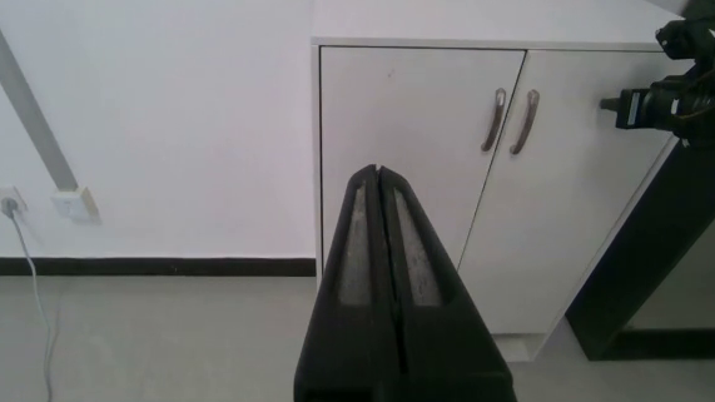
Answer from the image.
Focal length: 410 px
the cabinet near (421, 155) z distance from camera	512 millimetres.
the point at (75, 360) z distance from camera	845 millimetres.
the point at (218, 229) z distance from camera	909 millimetres.
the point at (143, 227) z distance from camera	894 millimetres.
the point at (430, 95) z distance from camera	459 millimetres.
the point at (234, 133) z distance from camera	752 millimetres.
